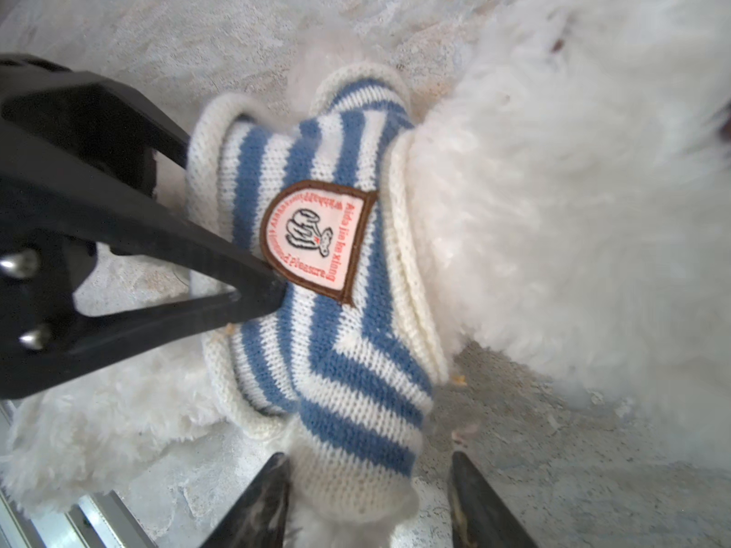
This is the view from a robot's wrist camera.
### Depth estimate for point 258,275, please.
The depth of point 258,275 is 9.8 cm.

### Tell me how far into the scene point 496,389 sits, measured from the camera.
The z-distance from the camera to point 496,389 is 15.1 cm.

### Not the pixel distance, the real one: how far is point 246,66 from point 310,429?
From point 246,66 to point 310,429 it is 28.0 cm.

